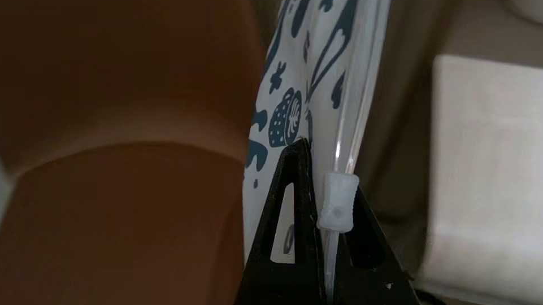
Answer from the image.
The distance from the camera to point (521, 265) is 26.5 cm.
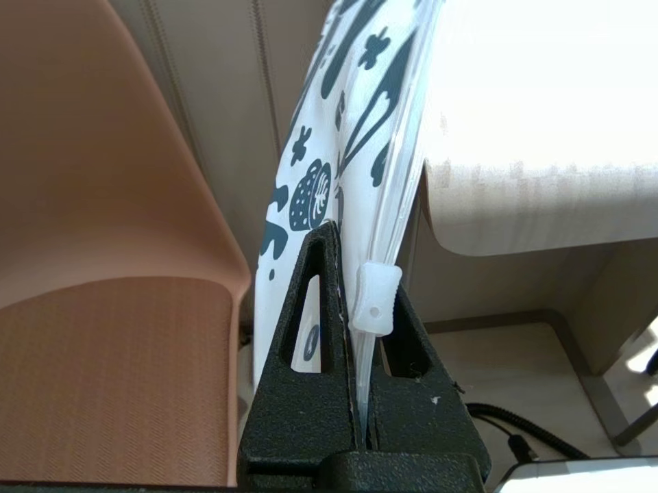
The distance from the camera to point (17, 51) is 45.2 cm.
